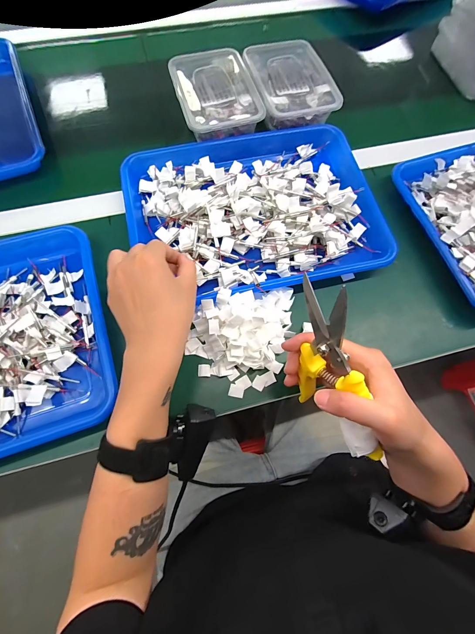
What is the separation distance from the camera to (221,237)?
360 millimetres

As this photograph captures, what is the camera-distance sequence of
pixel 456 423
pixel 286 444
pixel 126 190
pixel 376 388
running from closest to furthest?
1. pixel 376 388
2. pixel 126 190
3. pixel 286 444
4. pixel 456 423

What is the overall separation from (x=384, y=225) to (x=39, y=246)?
46.2 cm

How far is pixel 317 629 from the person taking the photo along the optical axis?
0.576ft

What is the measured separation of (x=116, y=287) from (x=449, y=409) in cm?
123.3

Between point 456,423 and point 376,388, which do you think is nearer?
point 376,388

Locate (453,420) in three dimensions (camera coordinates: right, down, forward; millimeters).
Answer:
(789, 376, 1021)

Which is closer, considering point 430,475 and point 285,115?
point 430,475

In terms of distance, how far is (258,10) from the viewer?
614 mm

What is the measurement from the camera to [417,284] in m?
0.38

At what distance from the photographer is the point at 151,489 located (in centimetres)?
24.9

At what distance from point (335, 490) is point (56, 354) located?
1.237 ft

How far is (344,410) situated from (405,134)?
669 millimetres

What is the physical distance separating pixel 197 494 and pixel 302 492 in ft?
0.53

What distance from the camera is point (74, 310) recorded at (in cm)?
32.9

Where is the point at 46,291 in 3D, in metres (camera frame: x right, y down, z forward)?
(-0.234, -0.031, 0.342)

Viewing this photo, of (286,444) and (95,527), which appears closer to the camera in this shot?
(95,527)

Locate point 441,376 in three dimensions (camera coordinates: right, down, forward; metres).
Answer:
(0.740, 0.214, 1.014)

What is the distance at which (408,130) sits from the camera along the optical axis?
1.954ft

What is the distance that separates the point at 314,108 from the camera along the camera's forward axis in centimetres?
41.5

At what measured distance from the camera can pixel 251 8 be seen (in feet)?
2.03

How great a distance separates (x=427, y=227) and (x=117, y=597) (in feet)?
1.67

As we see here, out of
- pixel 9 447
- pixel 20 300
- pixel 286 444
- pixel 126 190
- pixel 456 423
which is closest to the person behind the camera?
pixel 9 447
